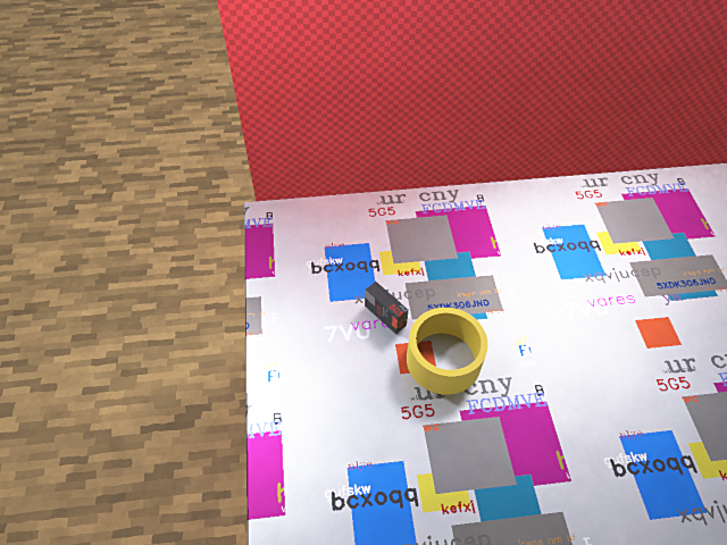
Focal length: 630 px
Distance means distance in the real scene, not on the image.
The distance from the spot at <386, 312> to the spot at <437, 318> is 6.3 cm.
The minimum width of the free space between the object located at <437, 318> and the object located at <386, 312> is 1.9 cm.
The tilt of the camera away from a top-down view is 36 degrees.
